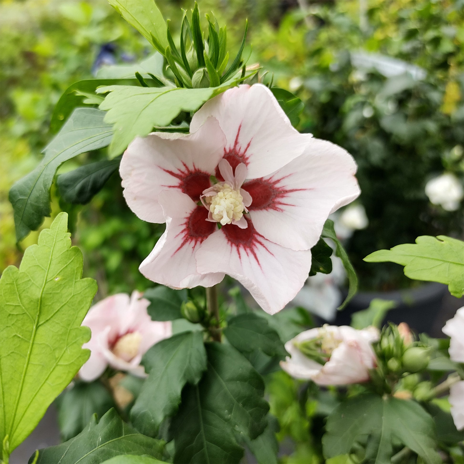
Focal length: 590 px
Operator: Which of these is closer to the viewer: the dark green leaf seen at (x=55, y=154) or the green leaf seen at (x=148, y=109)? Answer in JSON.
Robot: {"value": "green leaf"}
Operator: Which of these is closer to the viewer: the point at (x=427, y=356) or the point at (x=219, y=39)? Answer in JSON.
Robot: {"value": "point at (x=219, y=39)"}
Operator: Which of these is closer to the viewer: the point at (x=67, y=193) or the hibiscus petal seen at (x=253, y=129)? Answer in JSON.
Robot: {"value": "hibiscus petal seen at (x=253, y=129)"}
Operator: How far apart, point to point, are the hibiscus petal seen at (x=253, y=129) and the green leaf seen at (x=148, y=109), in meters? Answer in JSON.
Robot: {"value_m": 0.044}
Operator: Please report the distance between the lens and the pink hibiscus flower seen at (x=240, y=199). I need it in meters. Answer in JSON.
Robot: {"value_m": 0.250}
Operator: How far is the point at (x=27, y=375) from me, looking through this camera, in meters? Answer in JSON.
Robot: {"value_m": 0.235}
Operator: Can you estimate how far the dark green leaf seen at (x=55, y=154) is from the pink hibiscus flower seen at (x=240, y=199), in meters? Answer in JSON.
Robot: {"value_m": 0.082}
